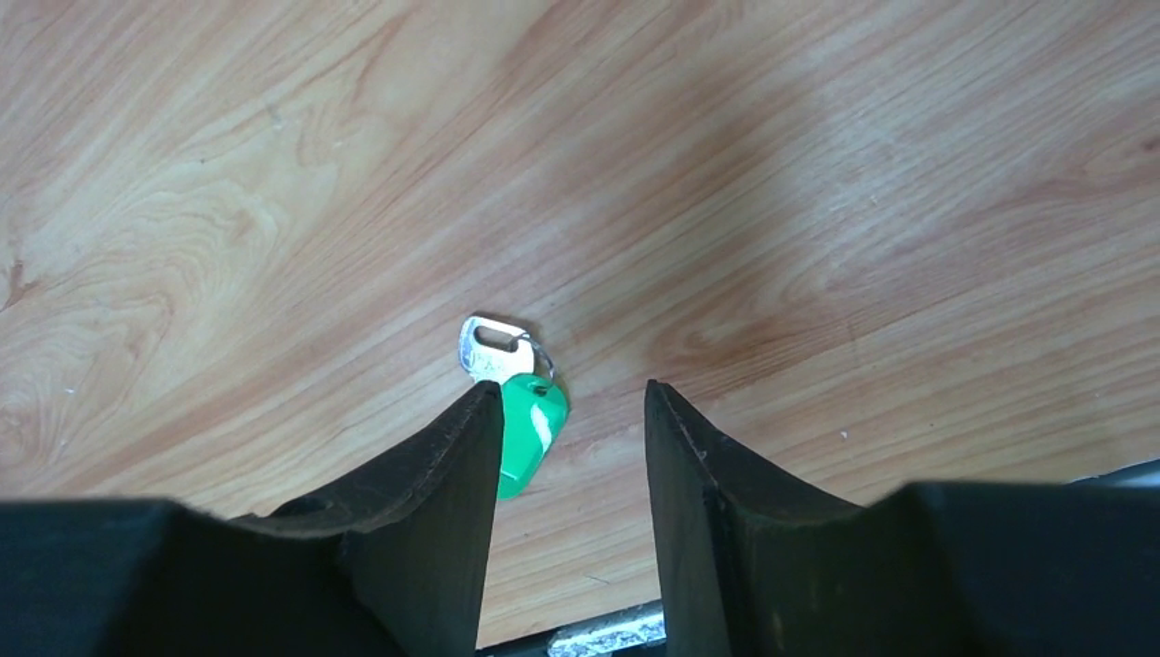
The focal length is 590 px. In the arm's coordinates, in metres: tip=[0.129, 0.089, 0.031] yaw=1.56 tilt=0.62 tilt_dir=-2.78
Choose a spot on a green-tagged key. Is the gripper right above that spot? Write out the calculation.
Green-tagged key: at (527, 411)
Going straight down, the gripper lands at: (574, 363)
Gap right in the picture ≈ -0.013 m
Gap up in the picture ≈ -0.013 m
Picture right, in the arm's axes = (cos(yaw), sin(yaw)) = (cos(1.56), sin(1.56)) = (0.011, 1.000)
Picture up, in the arm's axes = (-sin(yaw), cos(yaw)) = (-1.000, 0.011)
Move = gap right · picture right + gap up · picture up = -0.013 · (0.011, 1.000) + (-0.013) · (-1.000, 0.011) = (0.013, -0.013) m
Goal = tip + move = (0.129, 0.089) + (0.013, -0.013) = (0.142, 0.076) m
Distance to move = √(0.013² + (-0.013)²) = 0.018 m
Lined up (within 0.02 m)? 0.018 < 0.02, so yes
